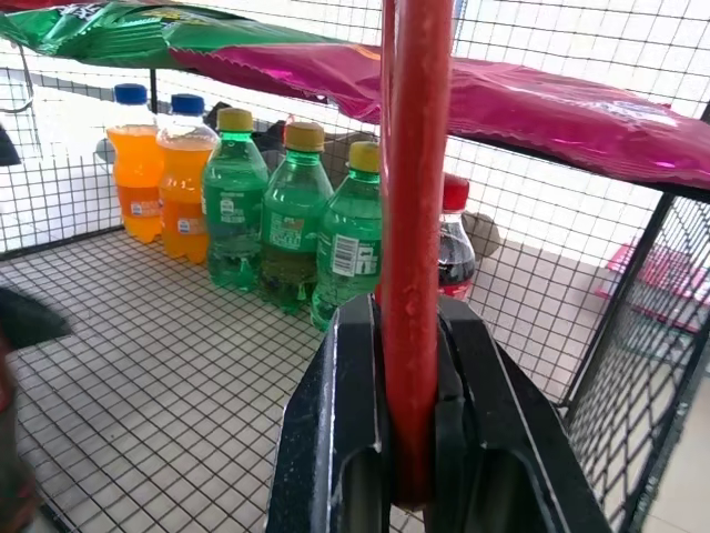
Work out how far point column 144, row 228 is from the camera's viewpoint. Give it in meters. 0.485 meters
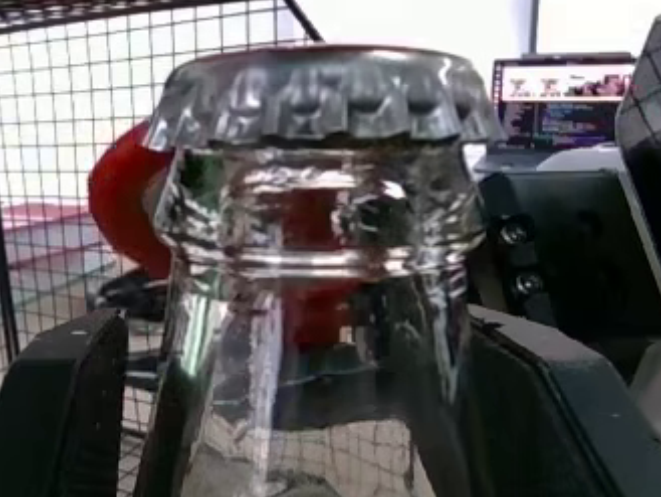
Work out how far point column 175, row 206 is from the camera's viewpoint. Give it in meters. 0.079 meters
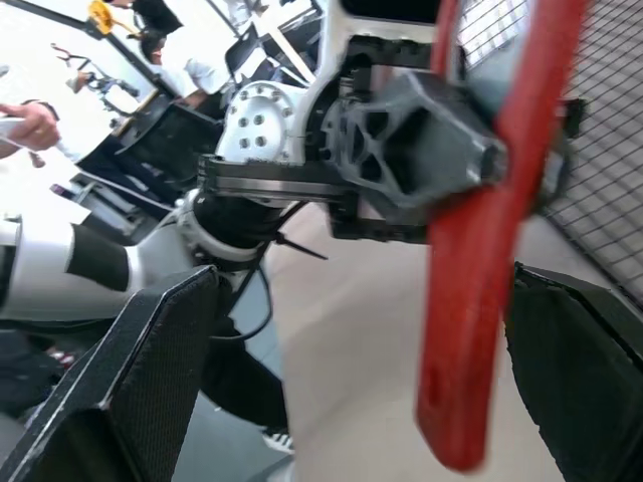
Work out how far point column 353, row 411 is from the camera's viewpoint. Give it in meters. 0.256 meters
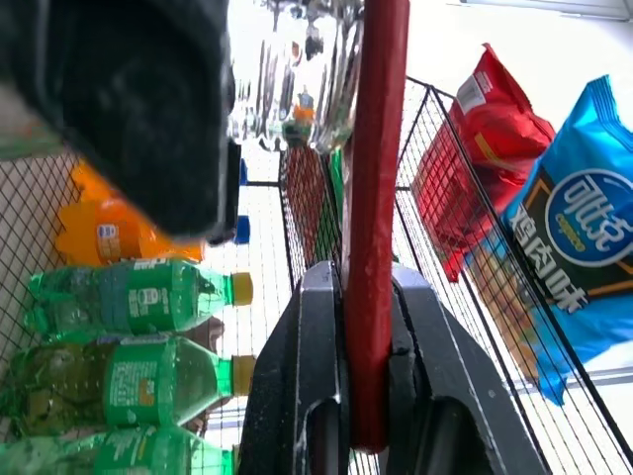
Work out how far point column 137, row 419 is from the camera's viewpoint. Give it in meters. 0.260 meters
